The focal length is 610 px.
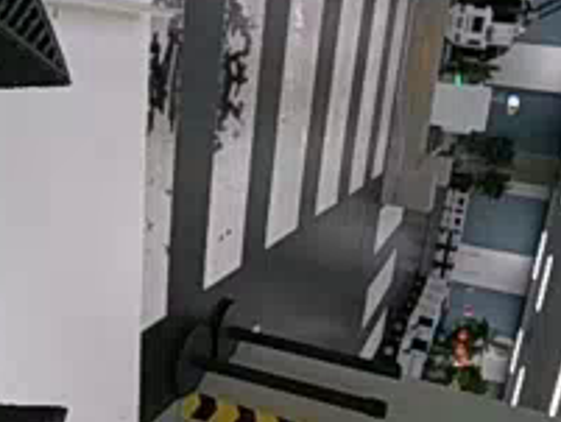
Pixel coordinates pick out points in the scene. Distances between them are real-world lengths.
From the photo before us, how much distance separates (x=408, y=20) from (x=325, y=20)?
290.2cm

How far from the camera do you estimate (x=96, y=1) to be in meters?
0.483

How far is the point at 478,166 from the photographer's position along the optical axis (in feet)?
47.559

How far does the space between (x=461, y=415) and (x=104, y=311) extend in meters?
2.613

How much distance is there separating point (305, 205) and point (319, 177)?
305 mm

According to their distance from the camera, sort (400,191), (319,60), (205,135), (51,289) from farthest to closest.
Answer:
(400,191) → (319,60) → (205,135) → (51,289)

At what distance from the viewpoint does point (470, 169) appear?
14562 mm

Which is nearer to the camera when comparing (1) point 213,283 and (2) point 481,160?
(1) point 213,283

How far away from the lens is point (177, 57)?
7.042 ft

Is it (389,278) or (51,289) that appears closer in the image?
(51,289)

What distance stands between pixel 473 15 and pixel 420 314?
5.317 metres

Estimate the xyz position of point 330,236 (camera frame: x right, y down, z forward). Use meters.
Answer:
(0.399, 0.203, 4.790)

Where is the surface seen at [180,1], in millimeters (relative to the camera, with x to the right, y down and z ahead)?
(-339, -707, 2092)

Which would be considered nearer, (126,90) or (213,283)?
(126,90)

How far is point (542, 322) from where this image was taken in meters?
11.009

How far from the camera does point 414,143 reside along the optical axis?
7.078m

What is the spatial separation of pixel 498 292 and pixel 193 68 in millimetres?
13785

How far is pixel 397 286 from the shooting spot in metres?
9.754

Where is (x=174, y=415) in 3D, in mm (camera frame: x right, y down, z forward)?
(-468, 905, 2637)

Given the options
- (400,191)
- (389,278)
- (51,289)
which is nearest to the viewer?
(51,289)

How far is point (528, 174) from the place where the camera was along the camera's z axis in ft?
46.744

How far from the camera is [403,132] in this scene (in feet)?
21.987

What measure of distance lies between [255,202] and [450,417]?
1.416m
